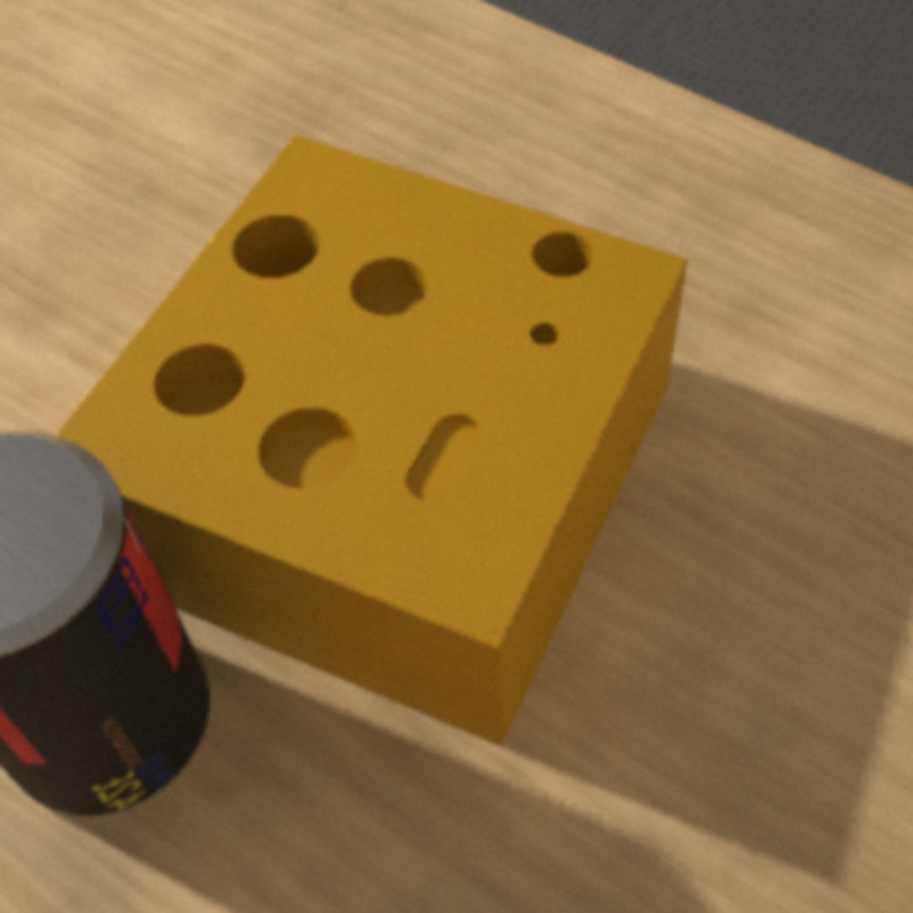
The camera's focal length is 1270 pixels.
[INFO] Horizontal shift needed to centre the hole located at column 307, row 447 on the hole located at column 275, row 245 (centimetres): 8.6
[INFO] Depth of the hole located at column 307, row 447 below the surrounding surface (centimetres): 1.0
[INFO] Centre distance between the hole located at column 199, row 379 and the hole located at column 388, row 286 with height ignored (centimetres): 7.0
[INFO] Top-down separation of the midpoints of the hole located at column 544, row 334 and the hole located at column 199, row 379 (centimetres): 11.2
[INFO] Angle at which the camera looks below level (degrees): 56
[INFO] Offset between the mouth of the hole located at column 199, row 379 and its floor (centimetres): 1.8
